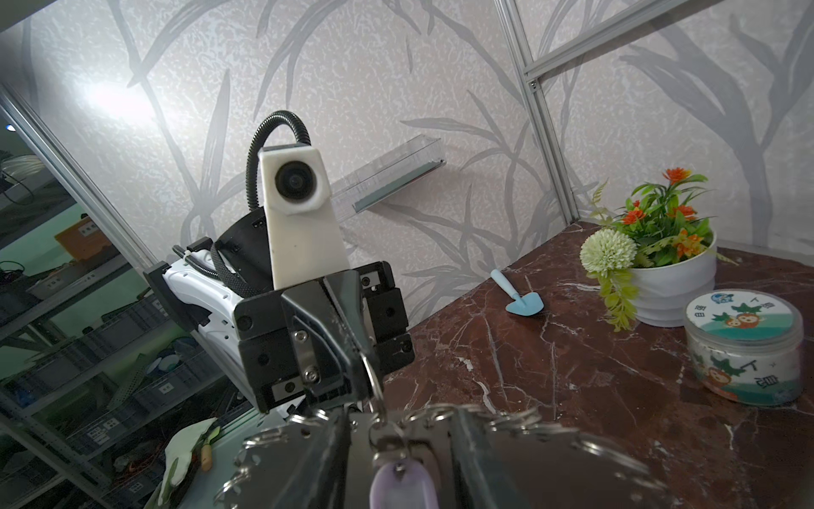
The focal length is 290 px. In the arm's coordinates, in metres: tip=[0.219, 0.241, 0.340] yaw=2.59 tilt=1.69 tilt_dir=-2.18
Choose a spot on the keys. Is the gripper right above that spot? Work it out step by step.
Keys: pixel (403, 485)
Spot straight below the gripper: (393, 420)
Error right in the image ~ 0.001 m
Error up in the image ~ -0.017 m
Image right, in the arm's axes = (cos(yaw), sin(yaw)) = (cos(2.59), sin(2.59)) = (-0.852, 0.524)
Image up, in the arm's axes = (-sin(yaw), cos(yaw)) = (-0.524, -0.852)
Move = error right * image right + error up * image up = 0.001 * (-0.852, 0.524) + (-0.017) * (-0.524, -0.852) = (0.008, 0.015) m
Goal = tip + move = (0.219, 0.241) + (0.008, 0.015) = (0.227, 0.256) m
Length of the move = sqrt(0.008**2 + 0.015**2) = 0.017 m
Lined up (within 0.02 m)? 0.017 < 0.02, so yes
